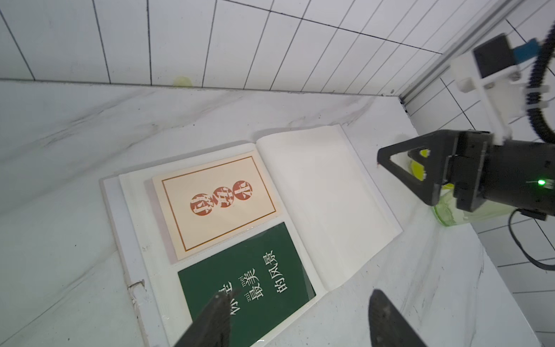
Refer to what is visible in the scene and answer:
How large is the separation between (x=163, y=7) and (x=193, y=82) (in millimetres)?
122

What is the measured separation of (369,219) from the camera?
414 mm

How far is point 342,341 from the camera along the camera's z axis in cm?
31.5

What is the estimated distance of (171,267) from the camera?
10.68 inches

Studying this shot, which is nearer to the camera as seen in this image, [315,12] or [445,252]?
[315,12]

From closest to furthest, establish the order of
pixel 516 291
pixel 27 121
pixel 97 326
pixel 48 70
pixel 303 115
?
pixel 97 326 → pixel 27 121 → pixel 48 70 → pixel 303 115 → pixel 516 291

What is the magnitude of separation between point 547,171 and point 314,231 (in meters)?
0.254

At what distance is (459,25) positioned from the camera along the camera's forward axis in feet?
1.663

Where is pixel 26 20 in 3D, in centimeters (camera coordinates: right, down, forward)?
(-27.3, -15.8, 27.3)

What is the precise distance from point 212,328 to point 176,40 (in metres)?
0.369

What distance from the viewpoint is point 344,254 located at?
36.0 centimetres

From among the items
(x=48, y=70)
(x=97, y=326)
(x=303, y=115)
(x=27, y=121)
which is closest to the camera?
(x=97, y=326)

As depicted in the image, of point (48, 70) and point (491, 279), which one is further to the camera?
point (491, 279)

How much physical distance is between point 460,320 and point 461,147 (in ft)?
1.225

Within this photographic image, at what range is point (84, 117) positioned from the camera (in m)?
0.305

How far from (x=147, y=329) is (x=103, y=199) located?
13.6cm

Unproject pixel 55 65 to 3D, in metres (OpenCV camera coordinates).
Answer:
(-0.286, -0.132, 0.322)

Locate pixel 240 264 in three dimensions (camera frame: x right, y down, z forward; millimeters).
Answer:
(-44, 104, 300)

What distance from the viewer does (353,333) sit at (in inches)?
12.80

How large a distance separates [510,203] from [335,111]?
0.358 metres

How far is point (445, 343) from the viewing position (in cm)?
37.5

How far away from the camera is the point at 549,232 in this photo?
0.466 m

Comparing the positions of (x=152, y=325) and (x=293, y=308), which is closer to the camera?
(x=152, y=325)
